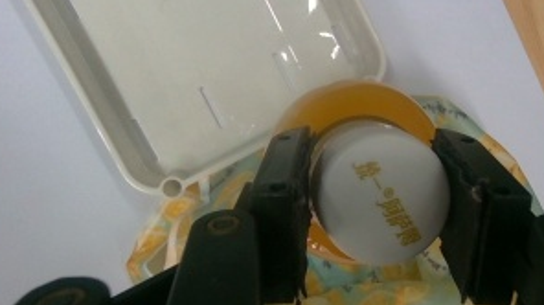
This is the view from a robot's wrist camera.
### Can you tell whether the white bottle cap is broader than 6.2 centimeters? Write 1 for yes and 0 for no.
0

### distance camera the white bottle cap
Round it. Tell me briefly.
9 centimeters or so.

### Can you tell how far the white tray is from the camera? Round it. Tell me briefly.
31 centimeters or so.

